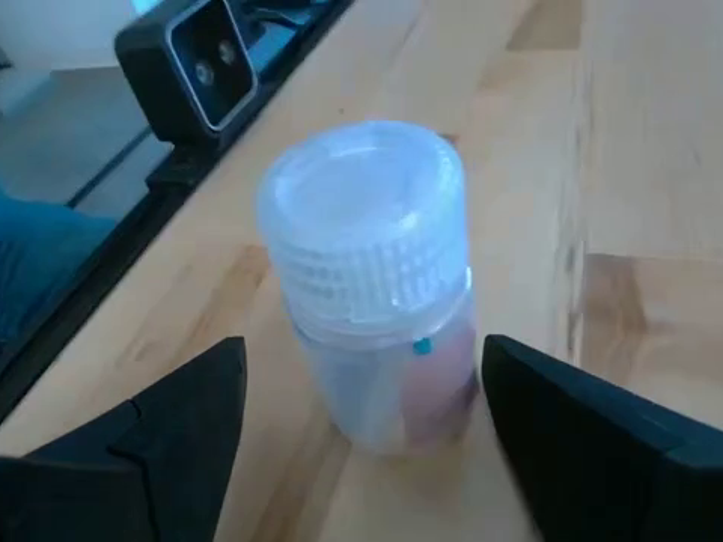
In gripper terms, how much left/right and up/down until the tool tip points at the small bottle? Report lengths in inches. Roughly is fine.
Left by 0 in, then up by 1 in.
